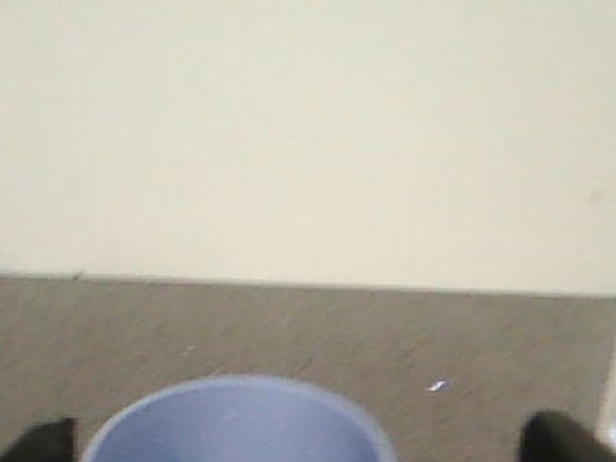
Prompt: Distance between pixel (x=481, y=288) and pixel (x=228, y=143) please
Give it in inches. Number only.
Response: 7.5

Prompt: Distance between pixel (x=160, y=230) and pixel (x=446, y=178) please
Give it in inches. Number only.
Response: 7.4

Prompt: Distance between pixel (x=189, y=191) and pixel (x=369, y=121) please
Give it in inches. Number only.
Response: 4.9

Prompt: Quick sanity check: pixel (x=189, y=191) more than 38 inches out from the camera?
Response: no

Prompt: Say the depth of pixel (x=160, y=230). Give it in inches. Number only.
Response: 23.2

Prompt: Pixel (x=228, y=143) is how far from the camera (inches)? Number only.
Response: 22.5

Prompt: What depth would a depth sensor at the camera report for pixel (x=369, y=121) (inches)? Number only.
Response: 22.1

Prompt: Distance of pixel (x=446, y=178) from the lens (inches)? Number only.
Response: 22.3

